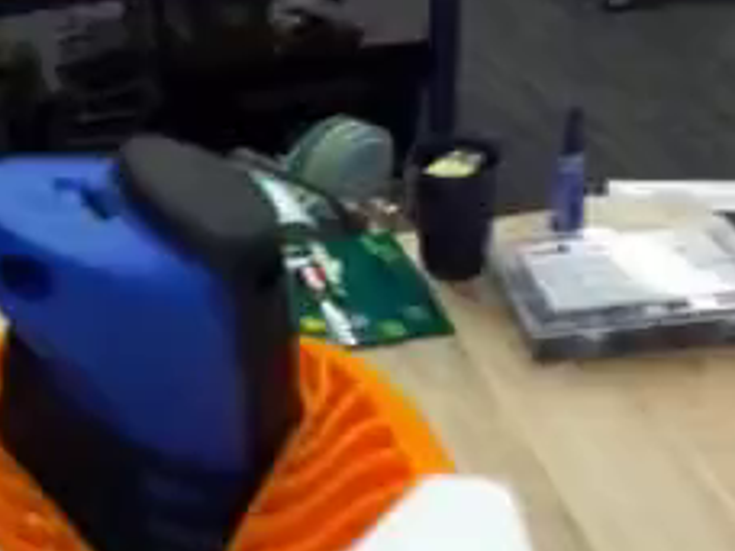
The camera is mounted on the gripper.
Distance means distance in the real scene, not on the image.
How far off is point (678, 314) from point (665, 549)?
22 cm
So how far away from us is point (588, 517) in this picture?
78 cm
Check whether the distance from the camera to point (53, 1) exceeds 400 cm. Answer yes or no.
no
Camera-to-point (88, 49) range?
321 cm
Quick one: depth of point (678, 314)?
92 cm
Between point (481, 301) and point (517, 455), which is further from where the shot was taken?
point (481, 301)
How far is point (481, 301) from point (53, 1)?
151 cm
